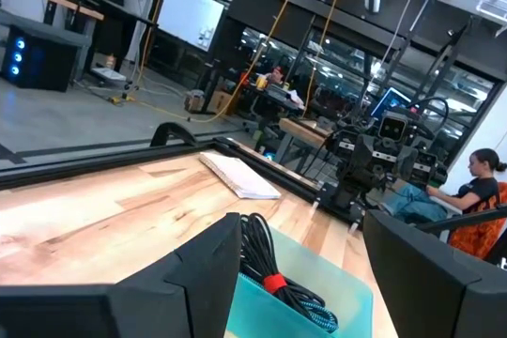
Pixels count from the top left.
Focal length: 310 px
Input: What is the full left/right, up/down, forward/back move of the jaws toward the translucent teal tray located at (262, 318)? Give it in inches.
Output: 0.9 inches to the left, 6.7 inches down and 4.8 inches forward to get there.
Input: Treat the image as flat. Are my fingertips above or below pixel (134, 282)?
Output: In the image, the fingertips are above pixel (134, 282).
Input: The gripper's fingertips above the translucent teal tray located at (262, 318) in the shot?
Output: Yes.
